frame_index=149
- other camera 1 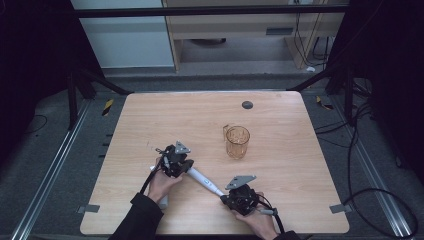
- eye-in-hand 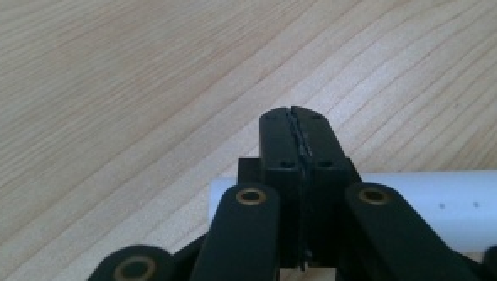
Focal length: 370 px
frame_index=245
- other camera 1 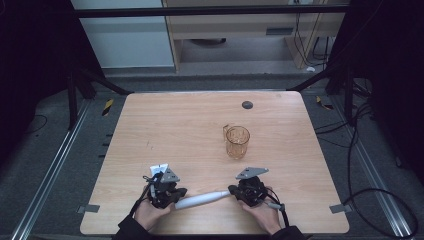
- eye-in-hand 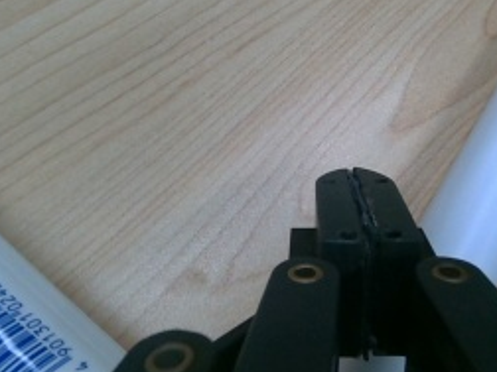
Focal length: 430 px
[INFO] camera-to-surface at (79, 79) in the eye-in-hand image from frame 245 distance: 6 in
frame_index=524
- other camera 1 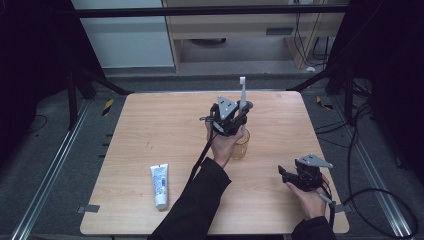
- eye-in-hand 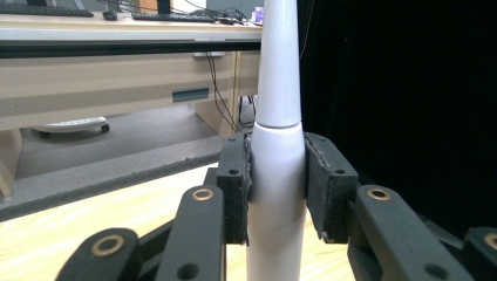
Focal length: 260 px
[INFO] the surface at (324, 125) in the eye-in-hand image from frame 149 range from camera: 4 in
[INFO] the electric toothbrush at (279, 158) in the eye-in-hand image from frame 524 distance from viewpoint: 4 in
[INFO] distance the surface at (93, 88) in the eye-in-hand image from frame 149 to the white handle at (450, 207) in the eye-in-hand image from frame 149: 5 in
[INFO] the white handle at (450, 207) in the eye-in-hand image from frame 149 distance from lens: 4 in
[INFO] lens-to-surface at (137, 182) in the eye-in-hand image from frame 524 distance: 52 in
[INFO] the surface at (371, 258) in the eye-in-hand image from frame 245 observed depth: 3 in
